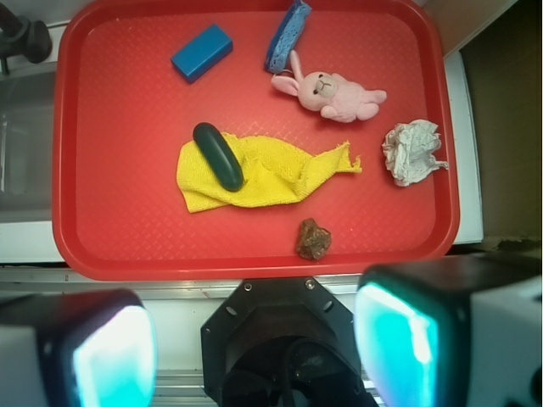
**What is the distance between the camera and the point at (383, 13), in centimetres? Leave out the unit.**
32.3

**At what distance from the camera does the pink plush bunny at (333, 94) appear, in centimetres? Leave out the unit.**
29.0

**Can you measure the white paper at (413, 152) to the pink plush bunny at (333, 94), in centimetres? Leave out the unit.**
10.5

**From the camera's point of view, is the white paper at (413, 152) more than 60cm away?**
no

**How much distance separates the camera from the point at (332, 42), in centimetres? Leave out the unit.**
32.1

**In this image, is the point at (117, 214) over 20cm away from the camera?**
yes

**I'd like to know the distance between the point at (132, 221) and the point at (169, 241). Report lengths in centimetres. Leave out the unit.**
4.6

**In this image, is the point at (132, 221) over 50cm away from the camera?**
no

